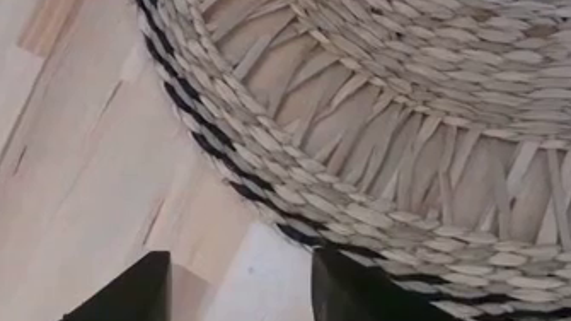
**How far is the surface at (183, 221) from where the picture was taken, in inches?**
~9.0 in

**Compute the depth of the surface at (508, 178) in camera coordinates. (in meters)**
~0.203 m

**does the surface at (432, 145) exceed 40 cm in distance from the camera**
Nope

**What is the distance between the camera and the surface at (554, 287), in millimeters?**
~193 mm

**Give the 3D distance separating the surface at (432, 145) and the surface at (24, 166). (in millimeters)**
~182 mm

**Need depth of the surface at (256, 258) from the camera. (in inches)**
~8.6 in

